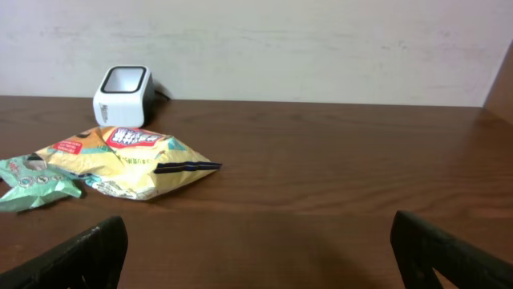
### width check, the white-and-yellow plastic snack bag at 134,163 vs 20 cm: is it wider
no

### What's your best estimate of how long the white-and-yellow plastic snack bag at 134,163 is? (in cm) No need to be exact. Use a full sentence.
End to end, the white-and-yellow plastic snack bag at 134,163 spans about 22 cm.

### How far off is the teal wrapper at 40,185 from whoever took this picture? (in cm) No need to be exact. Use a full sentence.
The teal wrapper at 40,185 sits 31 cm from the camera.

